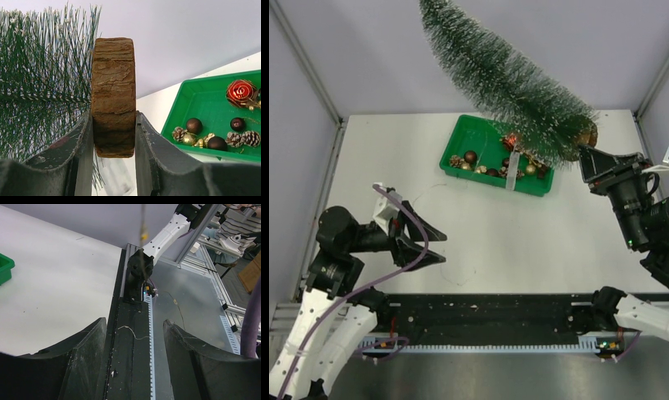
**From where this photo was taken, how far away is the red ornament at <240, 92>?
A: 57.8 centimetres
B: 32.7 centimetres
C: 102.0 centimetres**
A: 57.8 centimetres

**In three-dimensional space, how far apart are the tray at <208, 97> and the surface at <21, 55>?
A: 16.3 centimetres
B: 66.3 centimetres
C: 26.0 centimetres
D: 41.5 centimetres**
B: 66.3 centimetres

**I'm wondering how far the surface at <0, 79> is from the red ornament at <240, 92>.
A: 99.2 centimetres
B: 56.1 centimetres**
B: 56.1 centimetres

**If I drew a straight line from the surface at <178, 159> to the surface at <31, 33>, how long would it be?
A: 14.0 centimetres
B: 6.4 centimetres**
A: 14.0 centimetres

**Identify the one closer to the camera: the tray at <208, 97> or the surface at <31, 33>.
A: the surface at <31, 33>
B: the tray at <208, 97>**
A: the surface at <31, 33>

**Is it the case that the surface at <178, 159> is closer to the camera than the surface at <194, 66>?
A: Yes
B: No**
A: Yes

